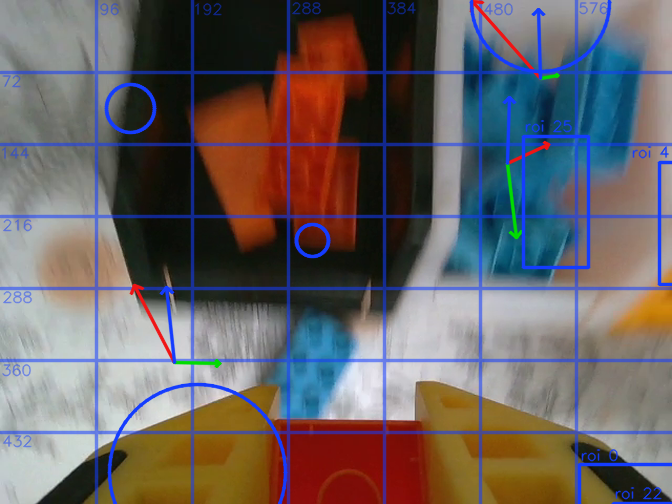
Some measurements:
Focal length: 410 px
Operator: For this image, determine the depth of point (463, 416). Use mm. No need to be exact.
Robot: about 73 mm
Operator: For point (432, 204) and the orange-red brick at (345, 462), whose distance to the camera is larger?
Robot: point (432, 204)
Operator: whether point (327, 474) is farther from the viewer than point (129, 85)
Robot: no
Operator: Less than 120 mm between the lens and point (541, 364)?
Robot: no
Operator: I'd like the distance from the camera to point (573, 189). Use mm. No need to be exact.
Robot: about 237 mm
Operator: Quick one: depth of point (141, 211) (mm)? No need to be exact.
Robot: about 151 mm
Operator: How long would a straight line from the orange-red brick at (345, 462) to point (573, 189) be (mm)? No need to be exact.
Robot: about 223 mm
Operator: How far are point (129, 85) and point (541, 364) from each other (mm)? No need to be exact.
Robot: about 259 mm
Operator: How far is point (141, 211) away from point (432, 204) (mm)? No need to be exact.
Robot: about 111 mm
